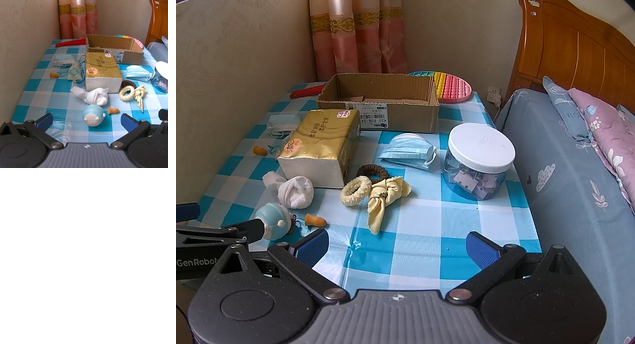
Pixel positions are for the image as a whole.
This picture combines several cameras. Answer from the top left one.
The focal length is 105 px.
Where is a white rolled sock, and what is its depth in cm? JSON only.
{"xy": [95, 96], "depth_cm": 25.3}
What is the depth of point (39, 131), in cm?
7.4
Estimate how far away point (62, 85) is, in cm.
32.0
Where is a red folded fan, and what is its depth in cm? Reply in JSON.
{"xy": [71, 42], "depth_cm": 51.1}
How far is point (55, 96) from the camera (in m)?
0.290
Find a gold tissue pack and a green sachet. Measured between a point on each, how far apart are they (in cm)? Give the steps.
Gold tissue pack: at (102, 71), depth ≈ 27.0 cm
Green sachet: at (74, 73), depth ≈ 33.1 cm
Offset across the image ≈ 8.2 cm
Depth offset = 33.1 - 27.0 = 6.1 cm
Straight-line distance = √(offset across the image² + depth offset²) = √(8.2² + 6.1²) = 10.2 cm
